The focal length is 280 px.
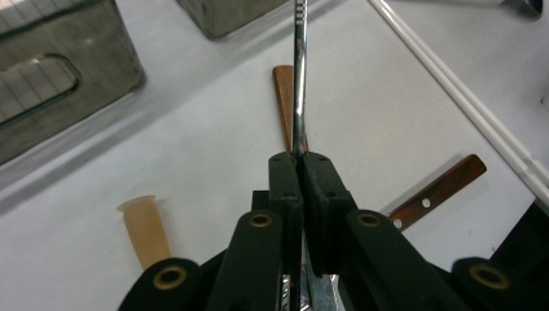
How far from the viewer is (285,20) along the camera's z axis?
22.3cm

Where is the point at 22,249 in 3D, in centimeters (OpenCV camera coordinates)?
(-13.6, 5.1, 15.1)

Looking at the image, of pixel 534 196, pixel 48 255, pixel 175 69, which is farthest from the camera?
pixel 534 196

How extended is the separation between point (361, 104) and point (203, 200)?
0.443ft

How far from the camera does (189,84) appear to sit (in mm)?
194

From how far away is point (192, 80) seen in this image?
0.196 m

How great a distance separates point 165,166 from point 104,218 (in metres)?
0.045

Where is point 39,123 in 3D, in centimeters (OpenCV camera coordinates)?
(-12.7, -1.8, 15.1)

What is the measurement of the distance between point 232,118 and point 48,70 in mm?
100

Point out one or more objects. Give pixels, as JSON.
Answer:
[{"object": "slim metal chopstick", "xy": [298, 71]}]

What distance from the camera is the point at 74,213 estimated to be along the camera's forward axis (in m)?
0.160

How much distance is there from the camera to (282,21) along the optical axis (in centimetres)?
22.2

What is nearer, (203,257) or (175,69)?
(203,257)

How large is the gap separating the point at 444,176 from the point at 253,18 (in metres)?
0.182

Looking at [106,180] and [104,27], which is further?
[106,180]

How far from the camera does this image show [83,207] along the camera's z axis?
0.162m

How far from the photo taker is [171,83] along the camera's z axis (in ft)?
0.631

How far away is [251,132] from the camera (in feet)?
0.633
